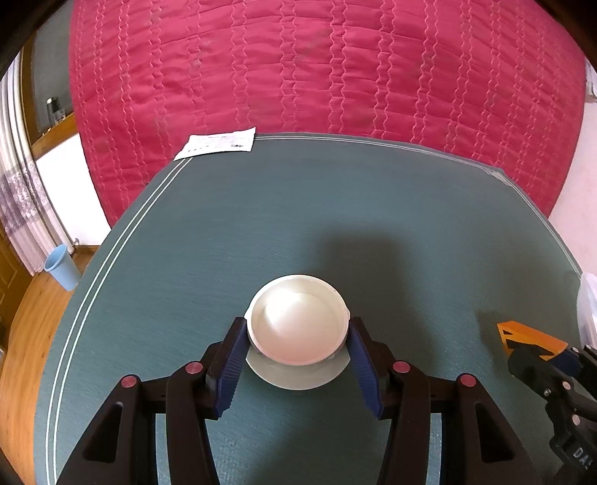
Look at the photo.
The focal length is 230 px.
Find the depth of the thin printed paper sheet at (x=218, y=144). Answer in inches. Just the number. 16
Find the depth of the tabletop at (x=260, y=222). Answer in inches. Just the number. 9
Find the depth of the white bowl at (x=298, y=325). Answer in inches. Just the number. 4
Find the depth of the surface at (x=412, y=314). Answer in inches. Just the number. 6
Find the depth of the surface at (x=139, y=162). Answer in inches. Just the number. 20
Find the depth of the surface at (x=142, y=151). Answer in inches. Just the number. 19
